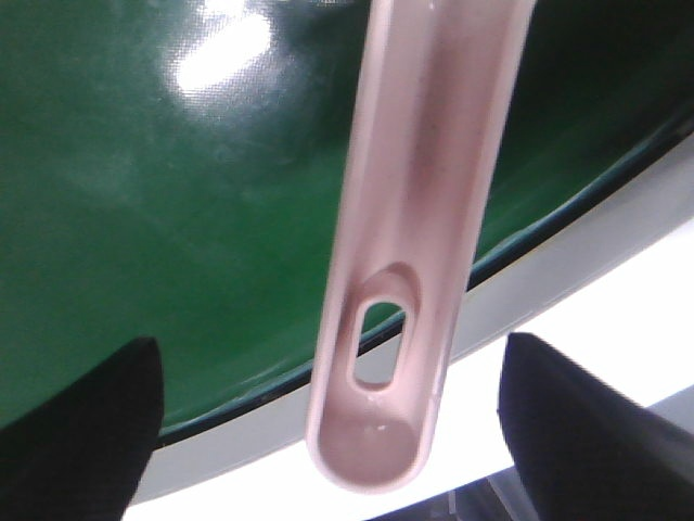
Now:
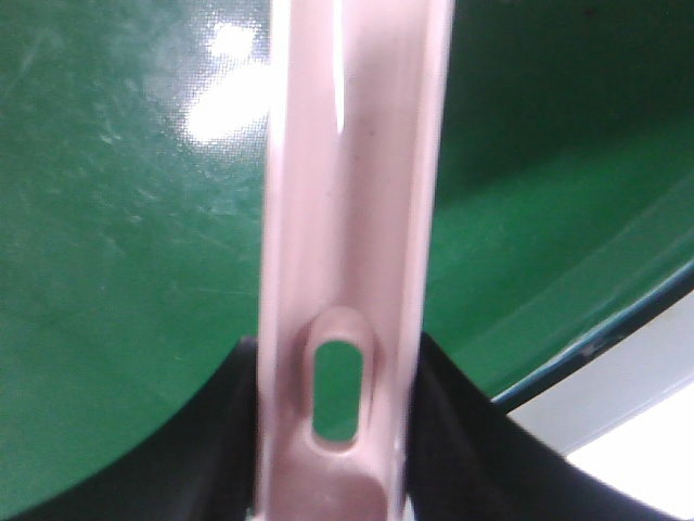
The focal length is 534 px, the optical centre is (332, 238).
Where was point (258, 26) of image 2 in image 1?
out of view
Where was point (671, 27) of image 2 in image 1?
out of view
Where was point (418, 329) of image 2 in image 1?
moved
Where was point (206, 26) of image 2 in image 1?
out of view
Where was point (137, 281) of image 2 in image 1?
[116, 45]
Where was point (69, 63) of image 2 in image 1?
out of view
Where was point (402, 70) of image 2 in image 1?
out of view
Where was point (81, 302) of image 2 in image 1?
[48, 82]
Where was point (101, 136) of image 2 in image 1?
out of view
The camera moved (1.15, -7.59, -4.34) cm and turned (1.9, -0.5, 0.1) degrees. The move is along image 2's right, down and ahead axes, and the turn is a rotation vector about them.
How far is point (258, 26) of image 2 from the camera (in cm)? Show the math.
Match in image 1: out of view, so can't triangulate
Depth: about 16.8 cm
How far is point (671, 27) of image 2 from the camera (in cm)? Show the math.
Match in image 1: out of view, so can't triangulate
Depth: about 15.4 cm
